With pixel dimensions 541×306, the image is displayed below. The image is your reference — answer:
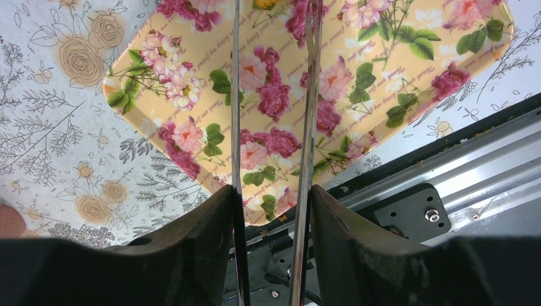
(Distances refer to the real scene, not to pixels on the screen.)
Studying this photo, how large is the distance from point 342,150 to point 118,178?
245 mm

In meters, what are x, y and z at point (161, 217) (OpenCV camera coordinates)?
(-0.132, 0.072, 0.326)

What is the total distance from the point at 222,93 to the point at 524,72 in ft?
0.893

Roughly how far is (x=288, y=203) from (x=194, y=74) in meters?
0.159

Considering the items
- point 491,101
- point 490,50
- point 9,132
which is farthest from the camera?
point 9,132

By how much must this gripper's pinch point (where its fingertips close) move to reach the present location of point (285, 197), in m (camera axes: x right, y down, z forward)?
(0.014, 0.027, 0.152)

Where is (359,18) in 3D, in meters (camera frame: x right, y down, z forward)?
(0.071, -0.113, 0.225)

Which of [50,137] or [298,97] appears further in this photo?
[50,137]

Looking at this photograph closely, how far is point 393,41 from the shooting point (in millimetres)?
232

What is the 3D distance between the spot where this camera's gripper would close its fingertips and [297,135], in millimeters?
130

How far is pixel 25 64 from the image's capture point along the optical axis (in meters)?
0.254

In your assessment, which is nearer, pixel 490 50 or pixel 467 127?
pixel 490 50

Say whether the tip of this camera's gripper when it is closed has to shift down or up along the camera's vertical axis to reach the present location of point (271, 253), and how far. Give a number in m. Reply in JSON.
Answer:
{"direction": "down", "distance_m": 0.101}

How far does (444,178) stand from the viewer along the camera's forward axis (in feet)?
0.959

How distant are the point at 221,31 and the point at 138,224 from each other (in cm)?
24.6

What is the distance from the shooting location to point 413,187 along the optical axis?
0.967 feet

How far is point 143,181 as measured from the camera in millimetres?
306

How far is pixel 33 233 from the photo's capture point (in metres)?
0.345

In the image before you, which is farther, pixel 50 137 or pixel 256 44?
pixel 50 137

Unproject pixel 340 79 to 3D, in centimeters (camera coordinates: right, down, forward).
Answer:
(6.0, -6.9, 24.6)

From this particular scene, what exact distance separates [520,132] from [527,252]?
320 mm

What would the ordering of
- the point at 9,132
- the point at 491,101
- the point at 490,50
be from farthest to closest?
the point at 9,132
the point at 491,101
the point at 490,50

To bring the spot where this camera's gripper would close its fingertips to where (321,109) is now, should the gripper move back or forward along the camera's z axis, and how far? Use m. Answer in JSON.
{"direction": "forward", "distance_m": 0.109}

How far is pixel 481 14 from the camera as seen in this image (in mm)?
222

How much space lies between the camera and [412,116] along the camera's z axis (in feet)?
0.818

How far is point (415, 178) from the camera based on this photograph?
0.290 m

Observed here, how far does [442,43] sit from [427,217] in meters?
0.178
